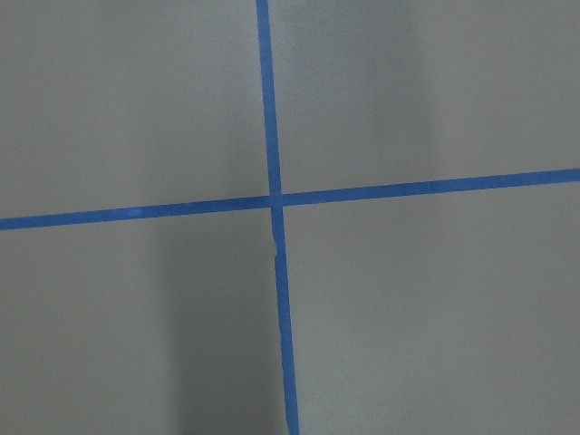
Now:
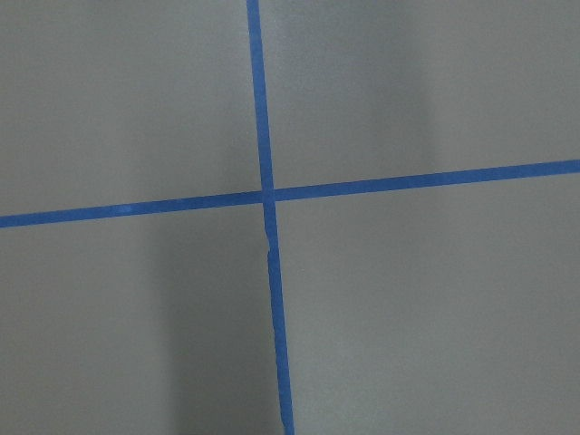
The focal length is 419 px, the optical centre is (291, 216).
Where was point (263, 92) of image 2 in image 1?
[271, 99]
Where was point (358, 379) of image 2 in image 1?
[363, 382]
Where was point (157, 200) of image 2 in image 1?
[165, 204]
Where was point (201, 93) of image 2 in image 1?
[210, 99]
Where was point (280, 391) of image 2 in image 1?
[286, 395]
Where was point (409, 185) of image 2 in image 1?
[414, 191]
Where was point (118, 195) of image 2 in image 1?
[126, 198]
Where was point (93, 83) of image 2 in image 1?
[103, 88]
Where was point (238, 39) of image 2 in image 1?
[248, 46]
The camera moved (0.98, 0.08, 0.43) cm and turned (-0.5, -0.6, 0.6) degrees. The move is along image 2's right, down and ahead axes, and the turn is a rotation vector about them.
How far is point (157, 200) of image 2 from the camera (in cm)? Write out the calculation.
Same point in image 1: (165, 204)
Lens distortion: small
With the camera's turn undone = (165, 204) rotated by (0.5, 0.6, -0.6) degrees = (170, 202)
Disparity in x = 170 - 157 = 13 px
Pixels from centre = 170 - 291 = -121 px
Depth = (focal length · move right - pixels from centre · move ahead) / disparity = (419 · 0.98 - (-121) · 0.43) / 13 = (410.62 - (-52.03)) / 13 = 462.65 / 13 = 35.6 cm
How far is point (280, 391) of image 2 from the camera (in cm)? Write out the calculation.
Same point in image 1: (286, 395)
Lens distortion: small
With the camera's turn undone = (286, 395) rotated by (0.5, 0.6, -0.6) degrees = (292, 391)
Disparity in x = 292 - 280 = 12 px
Pixels from centre = 292 - 291 = 1 px
Depth = (focal length · move right - pixels from centre · move ahead) / disparity = (419 · 0.98 - 1 · 0.43) / 12 = (410.62 - 0.43) / 12 = 410.19 / 12 = 34.2 cm
